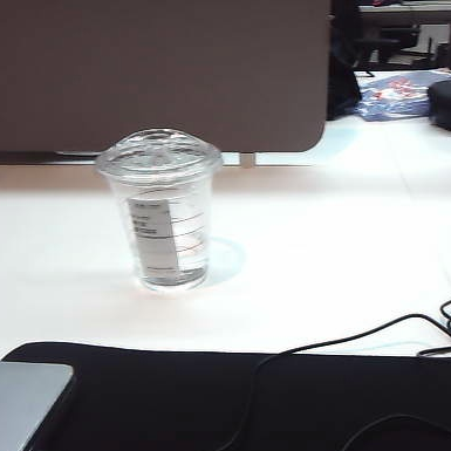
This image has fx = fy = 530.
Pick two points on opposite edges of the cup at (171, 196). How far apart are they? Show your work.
Actual size ≈ 12.8 cm
Edges: (146, 130), (204, 278)
Apparent size = √((204 - 146)² + (278 - 130)²) = 159 px
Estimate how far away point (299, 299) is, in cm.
42.9
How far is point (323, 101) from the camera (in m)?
0.657
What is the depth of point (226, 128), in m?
0.682
